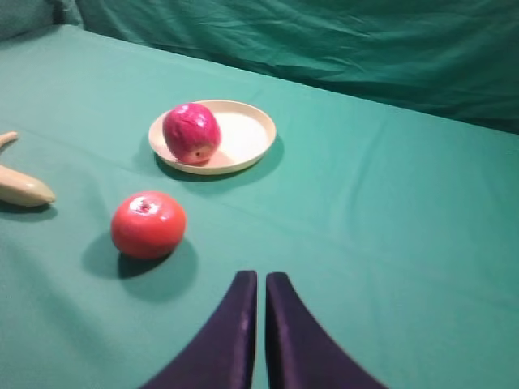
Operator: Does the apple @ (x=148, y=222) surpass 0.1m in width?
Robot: no
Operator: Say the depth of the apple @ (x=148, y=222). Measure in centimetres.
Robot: 39.2
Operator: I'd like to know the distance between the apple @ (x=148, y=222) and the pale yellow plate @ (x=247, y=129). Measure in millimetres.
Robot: 278
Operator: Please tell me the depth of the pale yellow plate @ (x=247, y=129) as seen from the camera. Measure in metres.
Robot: 0.623
